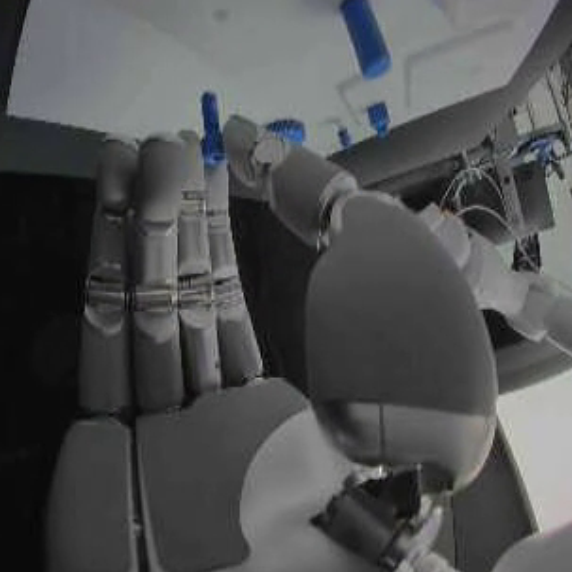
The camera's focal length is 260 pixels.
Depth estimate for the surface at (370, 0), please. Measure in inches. roughly 4.2 in
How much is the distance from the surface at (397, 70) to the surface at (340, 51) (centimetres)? roughly 7.3 cm
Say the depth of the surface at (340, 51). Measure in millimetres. roughly 150 mm
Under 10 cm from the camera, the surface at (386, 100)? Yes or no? no
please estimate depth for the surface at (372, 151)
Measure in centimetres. roughly 44.0 cm
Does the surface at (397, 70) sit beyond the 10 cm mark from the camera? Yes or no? yes
